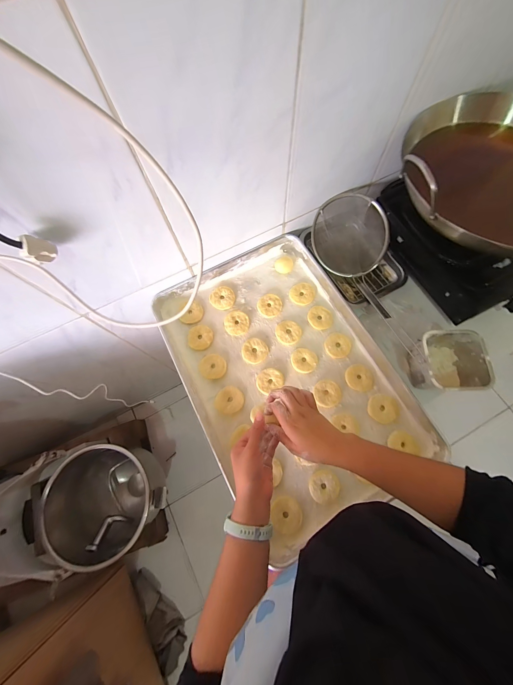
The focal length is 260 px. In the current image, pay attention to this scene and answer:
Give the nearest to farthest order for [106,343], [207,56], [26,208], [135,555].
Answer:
1. [207,56]
2. [26,208]
3. [106,343]
4. [135,555]

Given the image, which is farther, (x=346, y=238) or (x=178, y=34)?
(x=346, y=238)

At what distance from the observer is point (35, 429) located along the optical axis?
118.0 centimetres

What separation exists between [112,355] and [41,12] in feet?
2.20

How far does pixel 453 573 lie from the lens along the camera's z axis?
17.6cm

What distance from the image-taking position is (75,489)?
2.998 ft

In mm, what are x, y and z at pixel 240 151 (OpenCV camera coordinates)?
(-26, -306, 412)

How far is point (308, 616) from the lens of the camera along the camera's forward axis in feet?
0.64

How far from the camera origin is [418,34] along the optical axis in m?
0.40

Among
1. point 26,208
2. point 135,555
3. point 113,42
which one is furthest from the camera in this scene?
point 135,555

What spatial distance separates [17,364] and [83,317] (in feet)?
0.65

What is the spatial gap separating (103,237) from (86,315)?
0.20 m

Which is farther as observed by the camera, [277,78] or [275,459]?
[275,459]

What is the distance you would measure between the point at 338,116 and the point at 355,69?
6.2 centimetres

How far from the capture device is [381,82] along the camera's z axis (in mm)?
440

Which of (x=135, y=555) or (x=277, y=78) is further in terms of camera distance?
(x=135, y=555)

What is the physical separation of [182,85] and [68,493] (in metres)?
1.15

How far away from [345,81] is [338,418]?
591 mm

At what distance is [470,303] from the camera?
0.54 m

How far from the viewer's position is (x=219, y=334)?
1.991ft

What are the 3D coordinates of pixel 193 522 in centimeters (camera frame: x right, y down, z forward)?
(-27.9, 79.9, 114.0)

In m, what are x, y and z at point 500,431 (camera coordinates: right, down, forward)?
(1.073, 0.393, 1.132)

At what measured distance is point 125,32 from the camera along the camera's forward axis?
252mm
